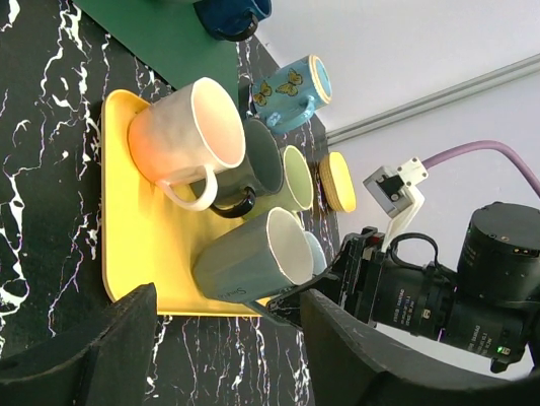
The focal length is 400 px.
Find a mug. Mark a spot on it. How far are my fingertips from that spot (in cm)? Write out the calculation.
Where the fingertips would meet: at (231, 298), depth: about 14.9 cm
Mug: at (186, 137), depth: about 35.0 cm
Ahead = object depth - fingertip depth = 35.0 - 14.9 = 20.1 cm
Right of the fingertips: about -4.2 cm
Down from the fingertips: about -11.6 cm
Distance = sqrt(ahead^2 + right^2 + down^2) = sqrt(20.1^2 + (-4.2)^2 + (-11.6)^2) = 23.6 cm
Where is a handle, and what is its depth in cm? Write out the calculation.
Pixel: (245, 205)
Edges: (218, 214), (255, 195)
Apparent size = sqrt((255 - 218)^2 + (214 - 195)^2) = 42 px
Physical size: about 4.6 cm
Depth = focal length * physical size / apparent size = 400 * 4.6 / 42 = 43.8 cm
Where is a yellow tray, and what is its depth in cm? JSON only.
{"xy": [152, 239], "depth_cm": 39.3}
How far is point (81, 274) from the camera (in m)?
0.320
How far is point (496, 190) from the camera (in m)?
0.818
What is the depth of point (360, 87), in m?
0.911
